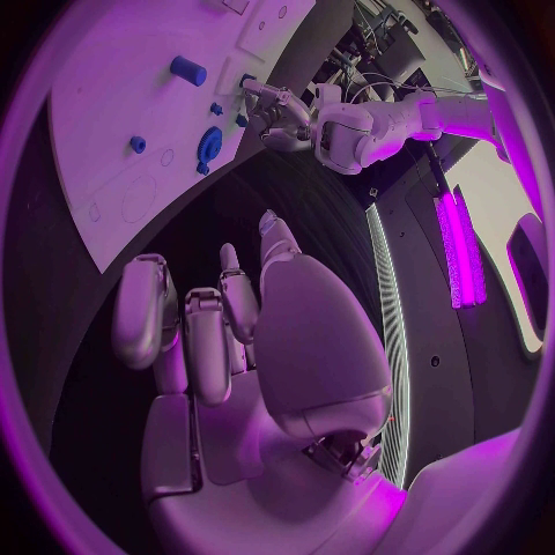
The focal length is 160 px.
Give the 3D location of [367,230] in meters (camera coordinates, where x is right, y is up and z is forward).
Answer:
(1.465, 0.585, 2.132)

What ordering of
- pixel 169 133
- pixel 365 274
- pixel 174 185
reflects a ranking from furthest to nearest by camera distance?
pixel 365 274 → pixel 174 185 → pixel 169 133

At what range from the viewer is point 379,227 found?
2.063 meters

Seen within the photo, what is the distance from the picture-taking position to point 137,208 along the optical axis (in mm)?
163

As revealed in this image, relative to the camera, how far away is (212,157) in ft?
0.819

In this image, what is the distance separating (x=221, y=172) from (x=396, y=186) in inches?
123.52

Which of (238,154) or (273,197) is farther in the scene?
(273,197)

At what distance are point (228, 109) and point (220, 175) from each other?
0.627ft

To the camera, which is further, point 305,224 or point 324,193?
point 324,193

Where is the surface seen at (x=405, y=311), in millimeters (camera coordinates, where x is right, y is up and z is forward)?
(1250, -258, 1148)

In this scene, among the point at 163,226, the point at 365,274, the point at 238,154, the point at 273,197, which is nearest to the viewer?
the point at 163,226

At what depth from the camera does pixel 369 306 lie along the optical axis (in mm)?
1259

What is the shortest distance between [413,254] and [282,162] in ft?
5.347

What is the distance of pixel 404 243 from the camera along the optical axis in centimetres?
150.8

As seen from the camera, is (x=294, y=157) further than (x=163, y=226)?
Yes

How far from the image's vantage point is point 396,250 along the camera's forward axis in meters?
1.580

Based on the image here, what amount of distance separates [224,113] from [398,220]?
2.483 meters

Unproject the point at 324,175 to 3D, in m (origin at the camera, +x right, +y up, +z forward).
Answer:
(0.724, 1.158, 1.954)

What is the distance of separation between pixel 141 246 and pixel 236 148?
11.99 inches

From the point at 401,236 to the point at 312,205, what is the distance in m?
1.356

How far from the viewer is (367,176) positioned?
7.658ft

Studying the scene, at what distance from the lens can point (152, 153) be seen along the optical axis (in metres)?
0.135

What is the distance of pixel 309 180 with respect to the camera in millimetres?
1494
